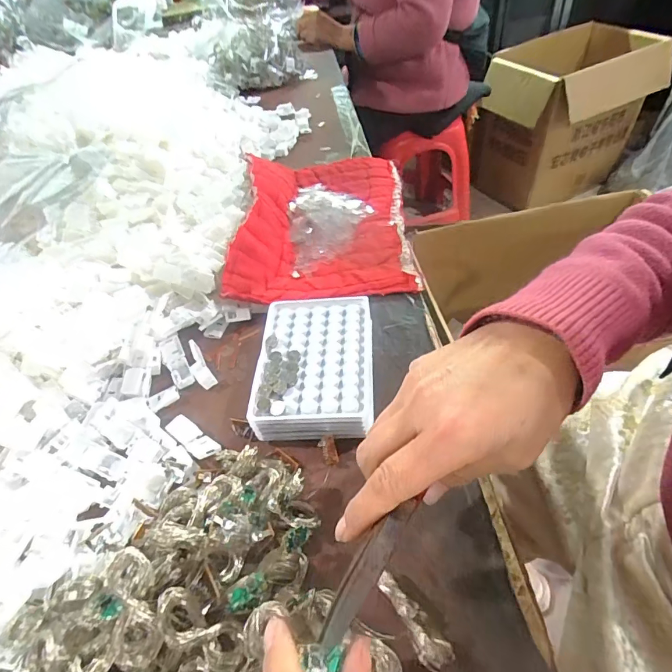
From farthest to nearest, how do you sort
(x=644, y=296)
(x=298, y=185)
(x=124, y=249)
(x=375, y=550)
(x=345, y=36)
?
(x=345, y=36) → (x=298, y=185) → (x=124, y=249) → (x=644, y=296) → (x=375, y=550)

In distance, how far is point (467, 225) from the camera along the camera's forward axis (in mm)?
837

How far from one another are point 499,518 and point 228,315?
30.0 centimetres

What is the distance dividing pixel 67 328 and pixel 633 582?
21.74 inches

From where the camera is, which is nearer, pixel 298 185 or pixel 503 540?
pixel 503 540

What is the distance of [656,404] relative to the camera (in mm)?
395

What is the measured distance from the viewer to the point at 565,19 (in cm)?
217.8

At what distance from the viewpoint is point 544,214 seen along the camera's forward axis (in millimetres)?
839

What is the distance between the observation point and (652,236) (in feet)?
0.88

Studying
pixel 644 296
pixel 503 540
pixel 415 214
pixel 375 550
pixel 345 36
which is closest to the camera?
pixel 375 550

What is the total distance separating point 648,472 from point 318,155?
602 mm

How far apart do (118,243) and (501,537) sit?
17.30 inches

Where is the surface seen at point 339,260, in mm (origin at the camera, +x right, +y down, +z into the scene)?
(4, -86, 481)

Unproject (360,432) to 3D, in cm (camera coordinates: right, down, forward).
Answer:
(1.8, 7.4, 32.2)

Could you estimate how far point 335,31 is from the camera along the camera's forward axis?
109.8 centimetres

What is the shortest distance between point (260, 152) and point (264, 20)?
441mm

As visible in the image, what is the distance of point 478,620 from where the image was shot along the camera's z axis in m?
0.25

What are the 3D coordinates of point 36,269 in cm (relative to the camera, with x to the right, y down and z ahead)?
(-30.4, -6.8, 43.0)

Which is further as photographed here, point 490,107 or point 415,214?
point 415,214

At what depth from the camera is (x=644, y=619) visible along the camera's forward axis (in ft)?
1.14

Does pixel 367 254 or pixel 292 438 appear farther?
pixel 367 254

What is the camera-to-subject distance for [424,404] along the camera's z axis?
0.684ft

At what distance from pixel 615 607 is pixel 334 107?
2.768ft
